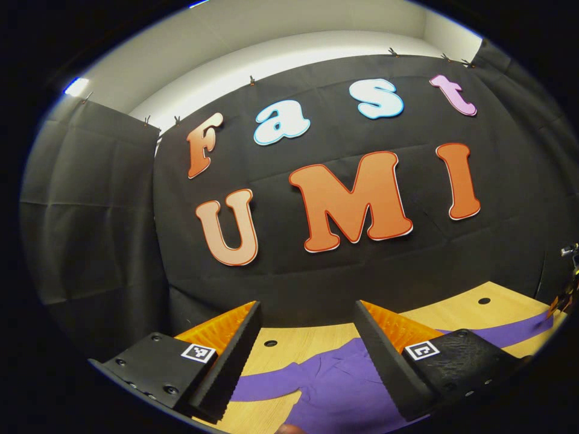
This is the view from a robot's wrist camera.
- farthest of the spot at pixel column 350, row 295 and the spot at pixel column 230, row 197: spot at pixel column 230, row 197
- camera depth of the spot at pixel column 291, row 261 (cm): 73.5
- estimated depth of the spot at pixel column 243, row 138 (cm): 85.1
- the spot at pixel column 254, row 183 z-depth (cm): 78.6
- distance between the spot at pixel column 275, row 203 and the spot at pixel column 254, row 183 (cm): 14.2
